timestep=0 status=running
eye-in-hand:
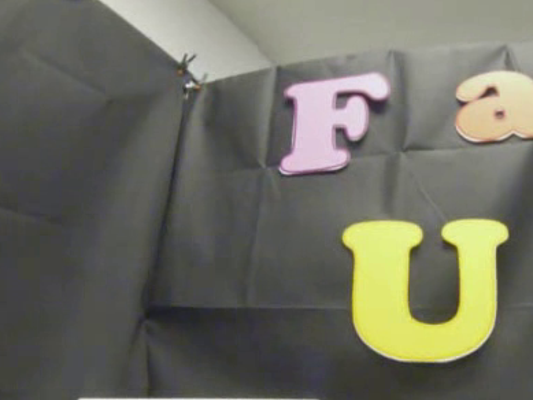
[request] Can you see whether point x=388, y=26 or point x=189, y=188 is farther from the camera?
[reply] point x=388, y=26
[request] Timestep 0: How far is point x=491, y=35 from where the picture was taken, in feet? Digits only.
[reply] 7.9
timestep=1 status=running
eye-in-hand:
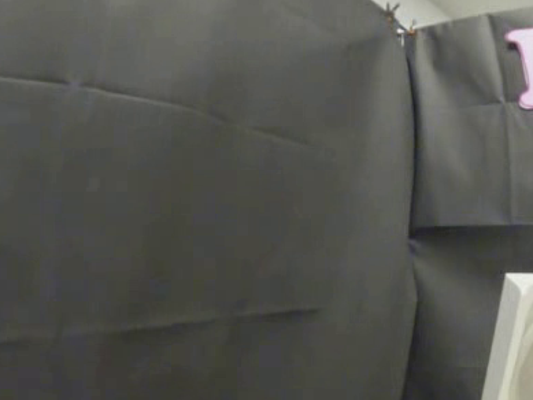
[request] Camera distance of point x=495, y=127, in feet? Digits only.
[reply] 3.8
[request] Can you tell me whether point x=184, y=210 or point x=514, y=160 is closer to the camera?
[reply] point x=184, y=210
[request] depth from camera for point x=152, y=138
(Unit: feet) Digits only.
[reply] 2.4
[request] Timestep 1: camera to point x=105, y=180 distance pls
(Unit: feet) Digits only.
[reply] 2.2
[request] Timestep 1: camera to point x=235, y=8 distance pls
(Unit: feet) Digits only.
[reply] 3.1
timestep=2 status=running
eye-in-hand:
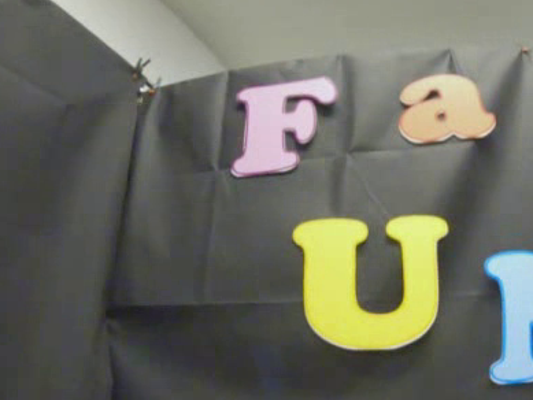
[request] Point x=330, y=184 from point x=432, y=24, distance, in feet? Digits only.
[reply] 7.0
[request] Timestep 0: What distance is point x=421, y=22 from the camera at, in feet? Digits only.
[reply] 8.4
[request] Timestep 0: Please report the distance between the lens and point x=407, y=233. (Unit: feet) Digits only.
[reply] 3.0
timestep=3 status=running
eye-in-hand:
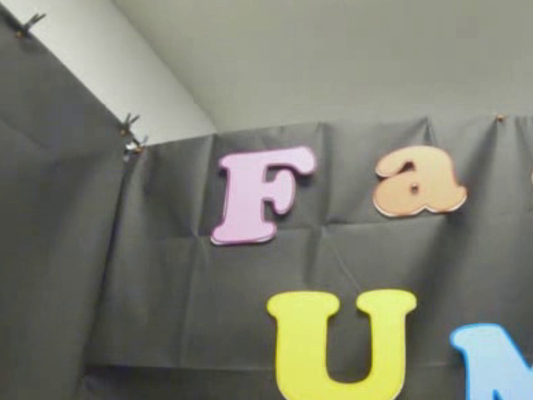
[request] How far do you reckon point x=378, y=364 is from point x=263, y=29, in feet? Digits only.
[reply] 8.2
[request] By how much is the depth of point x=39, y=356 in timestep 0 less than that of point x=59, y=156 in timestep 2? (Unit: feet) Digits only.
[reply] 1.0
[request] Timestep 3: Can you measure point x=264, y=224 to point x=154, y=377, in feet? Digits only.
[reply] 1.9
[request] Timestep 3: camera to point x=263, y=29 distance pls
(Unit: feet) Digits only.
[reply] 8.9
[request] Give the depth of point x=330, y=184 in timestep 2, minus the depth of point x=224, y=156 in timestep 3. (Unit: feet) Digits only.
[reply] -1.2
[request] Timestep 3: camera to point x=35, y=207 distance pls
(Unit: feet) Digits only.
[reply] 3.6
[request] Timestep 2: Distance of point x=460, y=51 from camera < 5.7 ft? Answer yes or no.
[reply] Yes.
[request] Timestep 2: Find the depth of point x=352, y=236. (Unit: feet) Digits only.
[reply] 3.3
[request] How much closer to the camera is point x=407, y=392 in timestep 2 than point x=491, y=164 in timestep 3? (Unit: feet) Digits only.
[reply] 1.1
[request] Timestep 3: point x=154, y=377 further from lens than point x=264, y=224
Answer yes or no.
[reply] No.
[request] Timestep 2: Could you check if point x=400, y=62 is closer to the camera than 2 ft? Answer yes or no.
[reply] No.
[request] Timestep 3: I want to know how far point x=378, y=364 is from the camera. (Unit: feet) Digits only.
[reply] 2.9
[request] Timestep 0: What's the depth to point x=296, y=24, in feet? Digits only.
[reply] 9.6
